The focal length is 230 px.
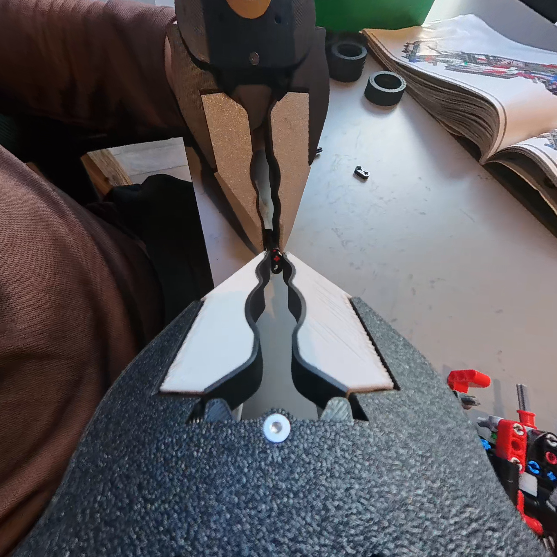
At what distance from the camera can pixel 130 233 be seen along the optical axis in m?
0.294

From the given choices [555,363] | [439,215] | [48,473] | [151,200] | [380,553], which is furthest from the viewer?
[151,200]

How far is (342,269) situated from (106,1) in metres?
0.290

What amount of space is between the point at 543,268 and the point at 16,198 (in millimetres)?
399

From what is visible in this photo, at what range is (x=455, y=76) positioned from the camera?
0.245 metres

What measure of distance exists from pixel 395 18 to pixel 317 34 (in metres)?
0.315

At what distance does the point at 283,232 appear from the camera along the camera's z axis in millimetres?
165

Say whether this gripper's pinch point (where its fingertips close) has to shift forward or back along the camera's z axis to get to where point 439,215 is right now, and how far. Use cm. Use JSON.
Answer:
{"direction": "forward", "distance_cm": 5.7}

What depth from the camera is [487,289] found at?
0.596ft

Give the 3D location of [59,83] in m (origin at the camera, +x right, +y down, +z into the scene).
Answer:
(-0.197, -0.176, 0.210)

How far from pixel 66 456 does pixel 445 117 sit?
0.437 m

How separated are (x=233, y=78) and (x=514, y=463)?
0.242m

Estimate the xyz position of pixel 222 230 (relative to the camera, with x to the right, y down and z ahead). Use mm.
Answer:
(-48, -41, 197)

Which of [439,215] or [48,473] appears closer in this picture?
[48,473]

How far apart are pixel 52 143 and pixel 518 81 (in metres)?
0.496

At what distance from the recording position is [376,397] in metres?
0.062

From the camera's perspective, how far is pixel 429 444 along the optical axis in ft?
0.173

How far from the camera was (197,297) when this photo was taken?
27.1 centimetres

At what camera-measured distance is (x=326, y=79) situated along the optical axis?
0.468 feet

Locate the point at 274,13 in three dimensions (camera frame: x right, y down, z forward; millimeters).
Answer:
(-2, -142, 125)

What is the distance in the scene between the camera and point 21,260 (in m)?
0.145

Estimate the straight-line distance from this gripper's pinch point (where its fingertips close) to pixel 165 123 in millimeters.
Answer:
193

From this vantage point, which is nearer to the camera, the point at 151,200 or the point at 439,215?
the point at 439,215

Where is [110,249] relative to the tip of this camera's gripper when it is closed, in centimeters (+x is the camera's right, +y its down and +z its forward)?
(-15.0, -1.2, 5.7)

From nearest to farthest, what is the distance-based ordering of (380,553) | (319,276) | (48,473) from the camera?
(380,553)
(319,276)
(48,473)

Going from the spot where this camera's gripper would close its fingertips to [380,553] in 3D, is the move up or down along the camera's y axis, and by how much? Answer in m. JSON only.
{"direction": "down", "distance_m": 0.057}
